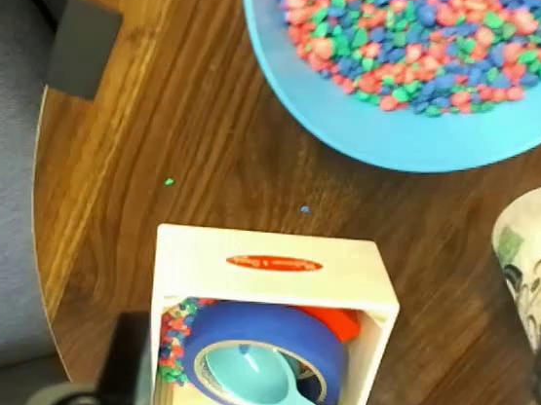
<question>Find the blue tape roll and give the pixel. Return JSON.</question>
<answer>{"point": [204, 337]}</answer>
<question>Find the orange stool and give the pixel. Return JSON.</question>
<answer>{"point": null}</answer>
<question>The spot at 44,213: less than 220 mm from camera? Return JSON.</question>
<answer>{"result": false}</answer>
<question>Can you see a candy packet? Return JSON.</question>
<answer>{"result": false}</answer>
